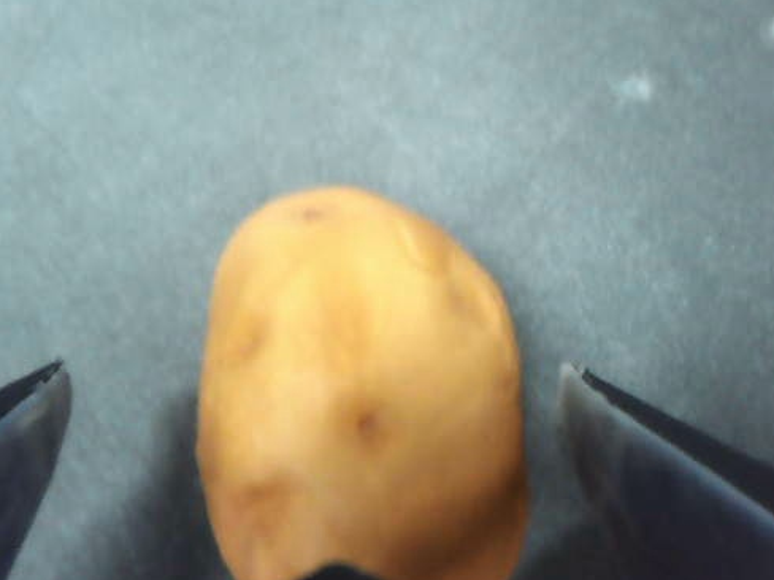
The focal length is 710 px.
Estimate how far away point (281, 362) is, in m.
0.115
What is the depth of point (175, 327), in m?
0.168
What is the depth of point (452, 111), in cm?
21.0
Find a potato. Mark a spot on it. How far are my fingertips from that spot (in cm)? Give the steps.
Where the fingertips would meet: pixel (327, 381), depth ≈ 13.4 cm
Potato: pixel (359, 442), depth ≈ 10.6 cm
Ahead = object depth - fingertip depth = 10.6 - 13.4 = -2.8 cm
Right of the fingertips ≈ 0.5 cm
Down from the fingertips ≈ 0.4 cm
Distance = sqrt(ahead^2 + right^2 + down^2) = sqrt((-2.8)^2 + 0.5^2 + 0.4^2) = 2.9 cm
